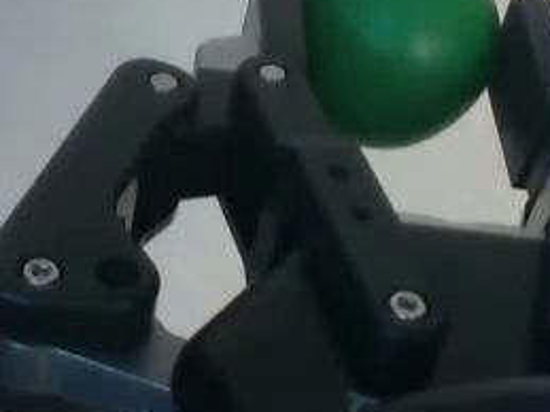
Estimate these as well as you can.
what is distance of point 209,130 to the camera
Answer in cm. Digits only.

18.8

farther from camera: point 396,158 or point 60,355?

point 396,158

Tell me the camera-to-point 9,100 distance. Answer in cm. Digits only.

41.7

